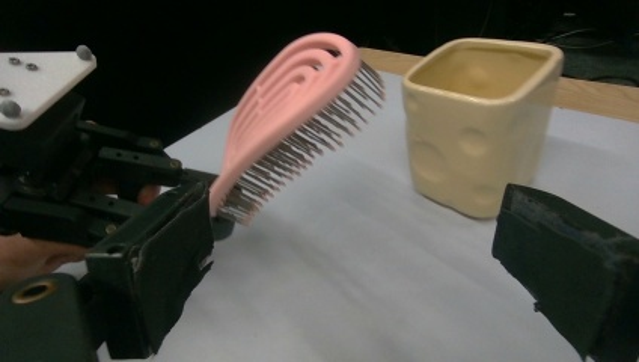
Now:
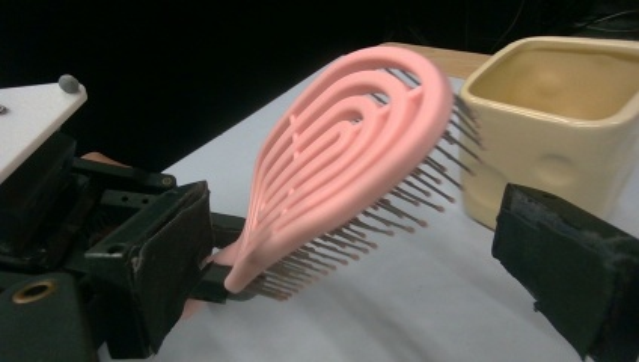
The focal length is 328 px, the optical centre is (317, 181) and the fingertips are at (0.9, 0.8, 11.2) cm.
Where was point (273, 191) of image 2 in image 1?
[242, 140]
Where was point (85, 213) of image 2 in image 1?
[86, 161]
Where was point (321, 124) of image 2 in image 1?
[278, 88]
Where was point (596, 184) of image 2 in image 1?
[503, 153]
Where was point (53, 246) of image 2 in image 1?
[61, 183]
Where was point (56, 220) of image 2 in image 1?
[64, 164]
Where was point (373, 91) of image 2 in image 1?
[313, 63]
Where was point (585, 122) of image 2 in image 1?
[491, 101]
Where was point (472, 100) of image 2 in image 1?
[411, 85]
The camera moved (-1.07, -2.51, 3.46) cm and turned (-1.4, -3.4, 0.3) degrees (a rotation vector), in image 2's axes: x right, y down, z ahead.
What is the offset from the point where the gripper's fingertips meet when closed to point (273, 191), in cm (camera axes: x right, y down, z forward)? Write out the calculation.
Match in image 1: (242, 140)
Lens distortion: small
With the camera's turn undone = (242, 140) rotated by (1.4, 3.4, -0.3) degrees = (262, 133)
Disparity in y = 133 - 191 = -58 px
Pixels from centre = 133 - 181 = -48 px
Depth = (focal length · move down - pixels from centre · move ahead) / disparity = (328 · (-2.51) - (-48) · 3.46) / (-58) = (-823.28 - (-166.08)) / (-58) = -657.2 / (-58) = 11.3 cm
Right of the camera = (x - centre x) · depth / focal length = (273 - 317) · 11.3 / 328 = -1.5 cm
Down from the camera = (y - centre y) · depth / focal length = (191 - 181) · 11.3 / 328 = 0.3 cm
From the fingertips = (right, down, depth) - fingertips = (-1.5, 0.3, 11.3) - (0.9, 0.8, 11.2) = (-2.4, -0.5, 0.1) cm
Between the fingers? maybe
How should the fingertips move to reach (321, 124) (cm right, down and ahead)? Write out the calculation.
Match in image 1: (278, 88)
Lens distortion: small
With the camera's turn undone = (278, 88) rotated by (1.4, 3.4, -0.3) degrees = (297, 80)
Disparity in y = 80 - 124 = -44 px
Pixels from centre = 80 - 181 = -101 px
Depth = (focal length · move down - pixels from centre · move ahead) / disparity = (328 · (-2.51) - (-101) · 3.46) / (-44) = (-823.28 - (-349.46)) / (-44) = -473.82 / (-44) = 10.8 cm
Right of the camera = (x - centre x) · depth / focal length = (321 - 317) · 10.8 / 328 = 0.1 cm
Down from the camera = (y - centre y) · depth / focal length = (124 - 181) · 10.8 / 328 = -1.9 cm
From the fingertips = (right, down, depth) - fingertips = (0.1, -1.9, 10.8) - (0.9, 0.8, 11.2) = (-0.8, -2.7, -0.4) cm
Between the fingers? no
